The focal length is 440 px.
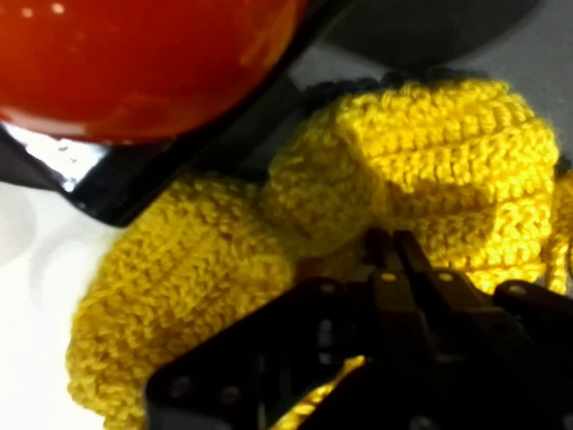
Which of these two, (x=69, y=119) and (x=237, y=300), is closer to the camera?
(x=69, y=119)

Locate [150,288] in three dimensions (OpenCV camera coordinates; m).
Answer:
(-0.053, 0.029, 0.176)

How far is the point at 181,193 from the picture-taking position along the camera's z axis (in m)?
0.173

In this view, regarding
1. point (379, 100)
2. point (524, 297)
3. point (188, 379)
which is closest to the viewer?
point (188, 379)

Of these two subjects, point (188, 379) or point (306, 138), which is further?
point (306, 138)

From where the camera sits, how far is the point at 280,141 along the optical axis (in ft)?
0.600

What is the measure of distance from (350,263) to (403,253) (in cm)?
2.5

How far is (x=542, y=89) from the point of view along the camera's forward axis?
173 mm

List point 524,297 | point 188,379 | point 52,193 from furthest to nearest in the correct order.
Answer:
point 52,193 > point 524,297 > point 188,379

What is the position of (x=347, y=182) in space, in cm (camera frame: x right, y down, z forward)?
(2.3, -1.2, 16.0)

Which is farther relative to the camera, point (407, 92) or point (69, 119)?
point (407, 92)

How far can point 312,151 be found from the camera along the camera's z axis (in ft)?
0.532

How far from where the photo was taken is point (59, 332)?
0.687 ft

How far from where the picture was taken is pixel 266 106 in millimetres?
178

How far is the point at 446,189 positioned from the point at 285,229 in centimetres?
6.3

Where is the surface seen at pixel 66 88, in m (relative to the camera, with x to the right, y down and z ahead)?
(-0.040, -0.023, 0.083)

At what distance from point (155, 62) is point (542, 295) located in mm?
110

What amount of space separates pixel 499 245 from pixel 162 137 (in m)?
0.127

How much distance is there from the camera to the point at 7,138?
0.113 metres

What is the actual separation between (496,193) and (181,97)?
0.405ft

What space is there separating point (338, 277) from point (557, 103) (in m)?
0.117

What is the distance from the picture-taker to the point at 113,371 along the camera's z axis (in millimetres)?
162

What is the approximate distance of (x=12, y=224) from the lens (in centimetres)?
19.4
